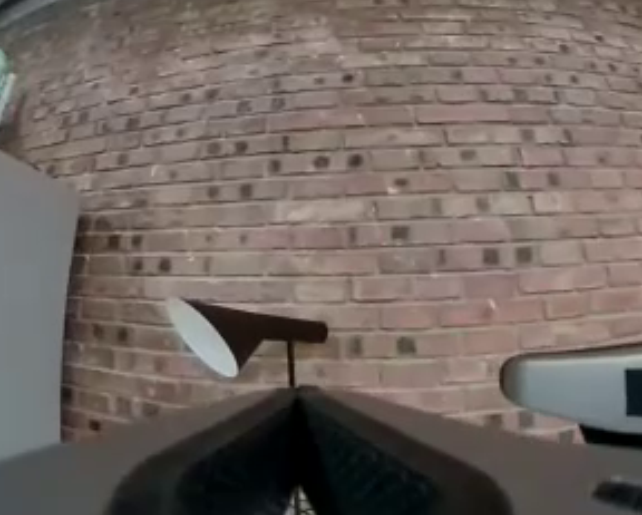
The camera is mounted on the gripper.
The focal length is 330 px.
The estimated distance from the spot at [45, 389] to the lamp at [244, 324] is 53.8 centimetres.
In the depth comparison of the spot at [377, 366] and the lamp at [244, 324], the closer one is the lamp at [244, 324].
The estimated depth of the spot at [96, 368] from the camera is 71.2 centimetres.
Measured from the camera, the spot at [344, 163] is 75.8 centimetres away.
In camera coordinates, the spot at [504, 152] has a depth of 73.5 centimetres.
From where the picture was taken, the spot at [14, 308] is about 52.3 centimetres away.
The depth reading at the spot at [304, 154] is 76.9 centimetres.
